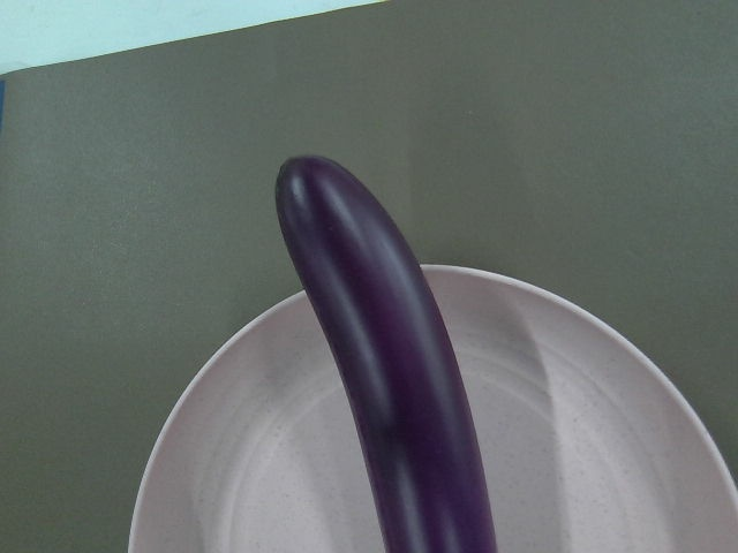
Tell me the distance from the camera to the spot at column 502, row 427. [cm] ~21.9cm
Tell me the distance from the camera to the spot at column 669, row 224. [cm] ~22.8cm
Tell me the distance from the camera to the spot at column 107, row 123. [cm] ~29.5cm
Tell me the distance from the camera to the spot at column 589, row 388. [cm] ~20.9cm
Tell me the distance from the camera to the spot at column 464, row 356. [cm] ~22.7cm
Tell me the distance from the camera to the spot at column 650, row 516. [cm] ~19.8cm
